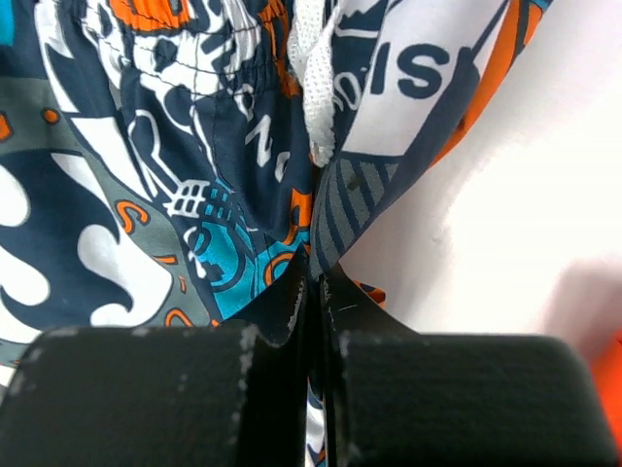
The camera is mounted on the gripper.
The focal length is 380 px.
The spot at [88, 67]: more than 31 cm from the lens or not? No.
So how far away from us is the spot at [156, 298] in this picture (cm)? 18.6 cm.
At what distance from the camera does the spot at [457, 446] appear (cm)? 3.0 cm.
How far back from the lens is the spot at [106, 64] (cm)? 14.3 cm.
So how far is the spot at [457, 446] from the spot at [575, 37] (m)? 0.168 m.
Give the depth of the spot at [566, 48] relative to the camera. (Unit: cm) 14.0 cm.
